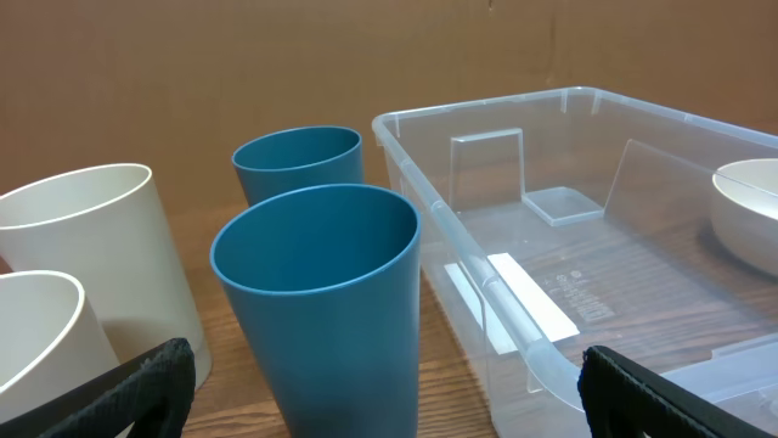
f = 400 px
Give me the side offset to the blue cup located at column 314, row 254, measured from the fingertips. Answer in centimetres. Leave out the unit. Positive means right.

-4.3

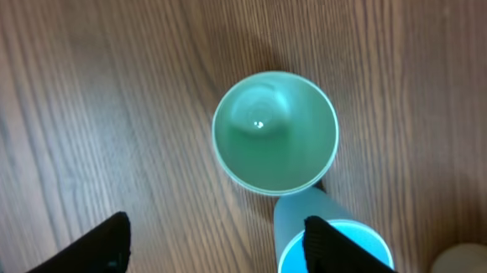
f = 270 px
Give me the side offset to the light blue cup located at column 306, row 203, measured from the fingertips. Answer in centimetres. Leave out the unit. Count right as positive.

7.1

